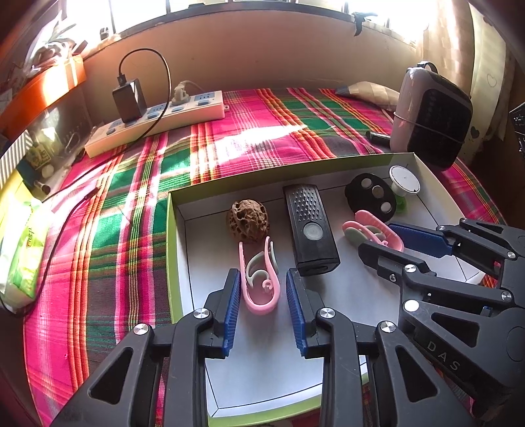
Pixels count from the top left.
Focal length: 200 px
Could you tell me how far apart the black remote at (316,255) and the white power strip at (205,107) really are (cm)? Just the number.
25.8
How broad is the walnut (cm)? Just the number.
2.8
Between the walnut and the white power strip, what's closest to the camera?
walnut
